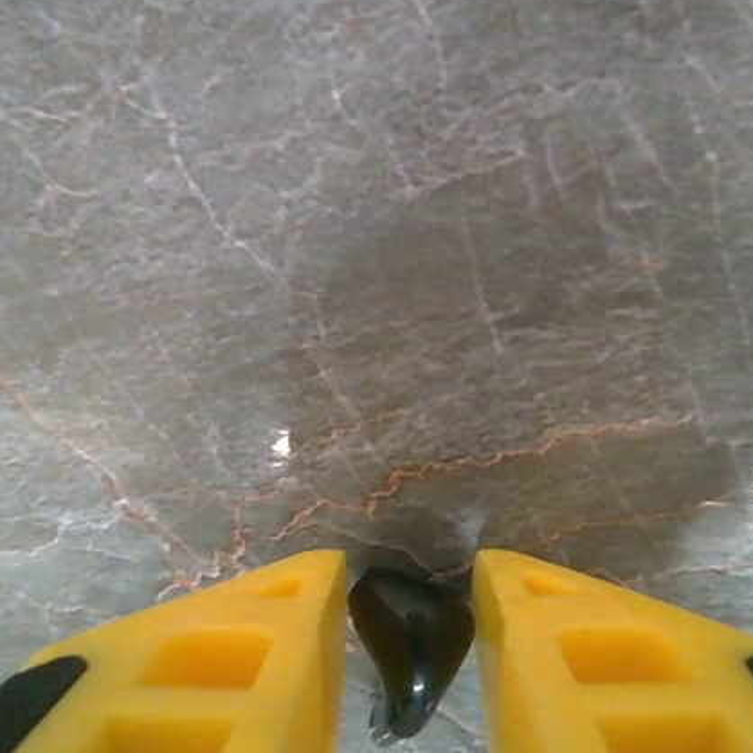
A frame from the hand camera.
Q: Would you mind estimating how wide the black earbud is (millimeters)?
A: 13
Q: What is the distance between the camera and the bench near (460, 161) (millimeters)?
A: 72
